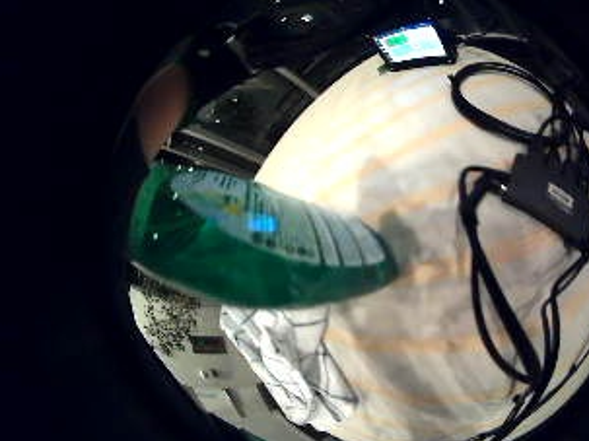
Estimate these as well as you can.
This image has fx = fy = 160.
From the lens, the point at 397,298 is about 11 centimeters away.
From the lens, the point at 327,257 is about 8 centimeters away.
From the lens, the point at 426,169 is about 11 centimeters away.
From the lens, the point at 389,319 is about 11 centimeters away.
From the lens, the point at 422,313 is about 9 centimeters away.
